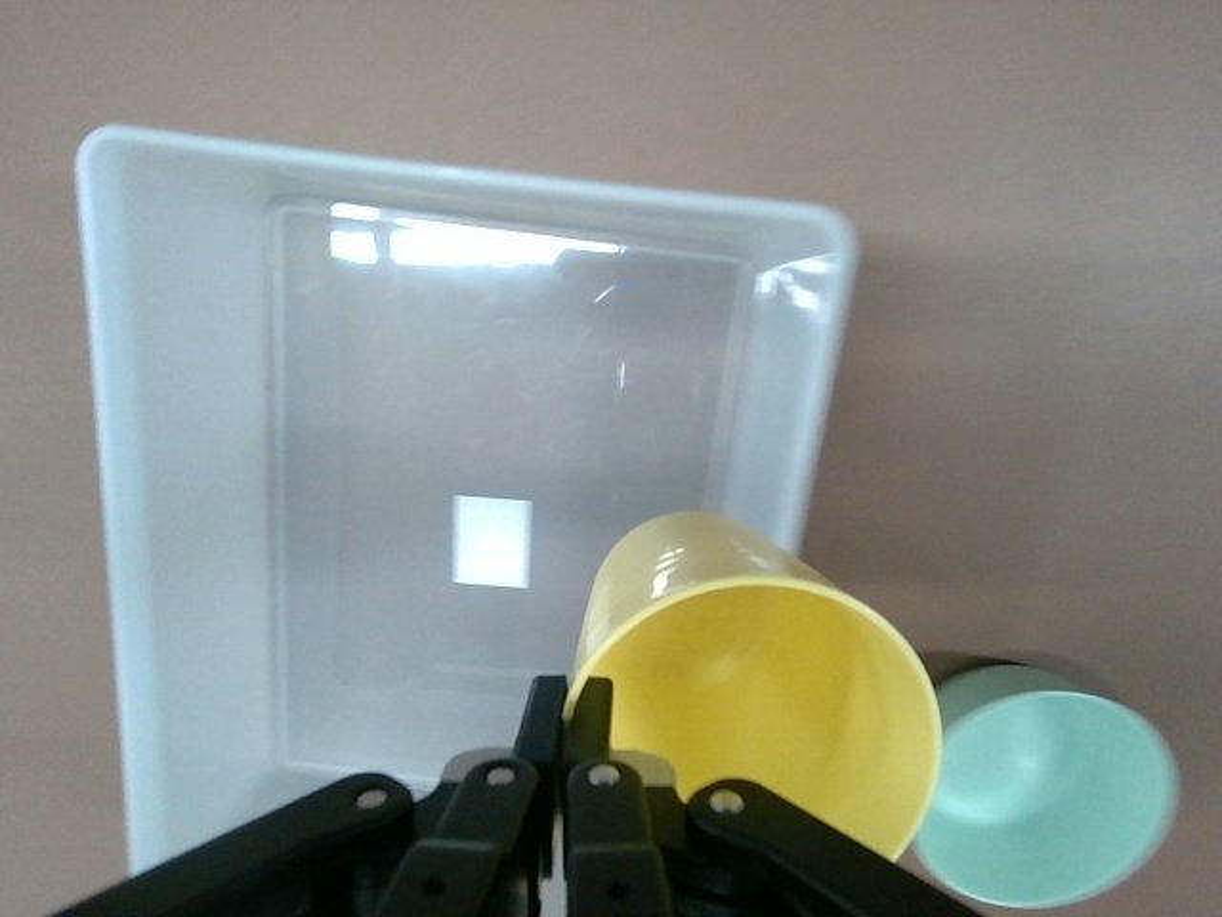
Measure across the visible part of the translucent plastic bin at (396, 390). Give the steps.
Real size ≈ 26.1 cm
Opposite edges: (104, 499), (818, 443)
Apparent size = √((818 - 104)² + (499 - 443)²) = 716 px
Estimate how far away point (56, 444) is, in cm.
36.1
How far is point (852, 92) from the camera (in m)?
0.310
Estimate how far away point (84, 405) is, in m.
0.356
